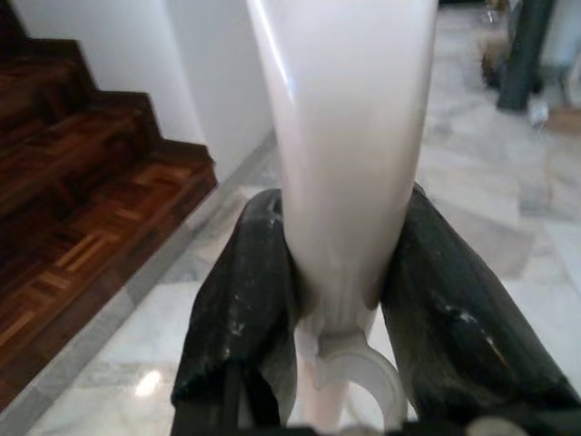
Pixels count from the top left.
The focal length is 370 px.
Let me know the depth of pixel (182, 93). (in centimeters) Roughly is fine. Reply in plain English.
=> From the lens, pixel (182, 93) is about 109 centimeters away.
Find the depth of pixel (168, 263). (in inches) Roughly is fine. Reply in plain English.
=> The camera is separated from pixel (168, 263) by 44 inches.
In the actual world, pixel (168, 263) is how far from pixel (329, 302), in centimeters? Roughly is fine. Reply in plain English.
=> From pixel (168, 263) to pixel (329, 302) it is 111 centimeters.
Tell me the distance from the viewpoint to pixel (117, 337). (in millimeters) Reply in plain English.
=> The depth of pixel (117, 337) is 954 millimeters.
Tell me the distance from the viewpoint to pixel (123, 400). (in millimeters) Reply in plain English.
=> The distance between the lens and pixel (123, 400) is 831 millimeters.
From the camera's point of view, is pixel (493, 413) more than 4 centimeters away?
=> Yes
